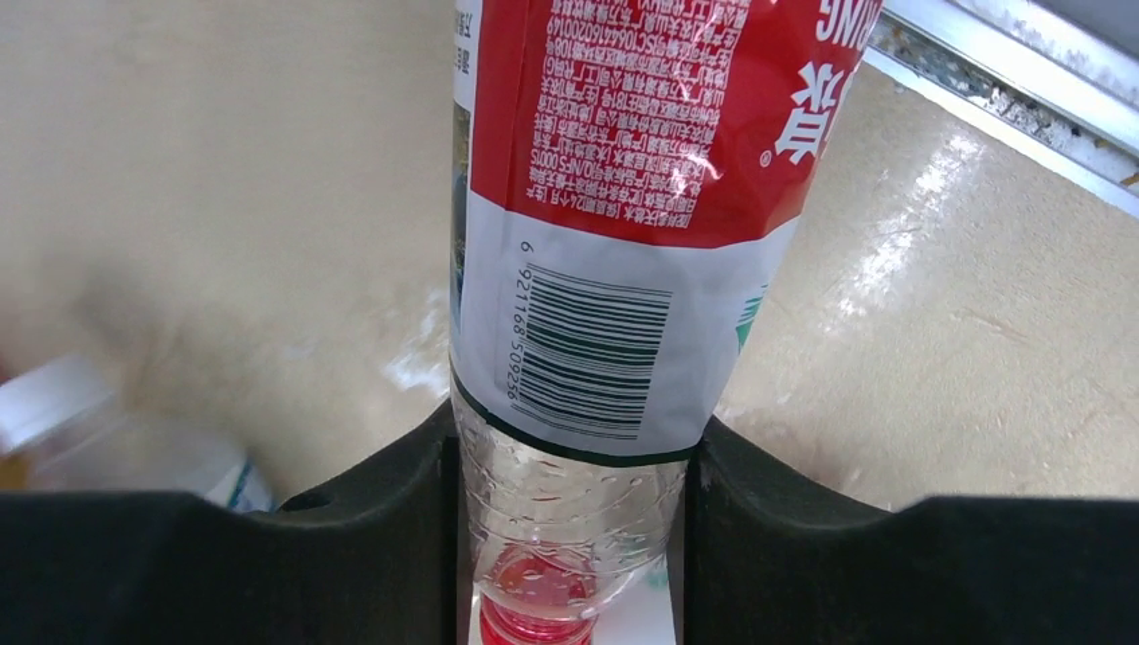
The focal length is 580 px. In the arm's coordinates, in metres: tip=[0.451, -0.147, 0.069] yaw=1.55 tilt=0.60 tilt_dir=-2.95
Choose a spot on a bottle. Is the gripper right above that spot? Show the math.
Bottle: pixel (89, 446)
Going straight down, the gripper lands at: (574, 391)
Error right in the image: about -0.157 m
Error up in the image: about -0.029 m
Image right, in the arm's axes = (cos(yaw), sin(yaw)) = (cos(1.55), sin(1.55)) = (0.021, 1.000)
Image up, in the arm's axes = (-sin(yaw), cos(yaw)) = (-1.000, 0.021)
Move = error right * image right + error up * image up = -0.157 * (0.021, 1.000) + (-0.029) * (-1.000, 0.021) = (0.026, -0.158) m
Target = tip + move = (0.451, -0.147) + (0.026, -0.158) = (0.477, -0.305) m
Length of the move = sqrt(0.026^2 + (-0.158)^2) = 0.160 m
Lined up (within 0.02 m)? 0.160 >= 0.02, so no
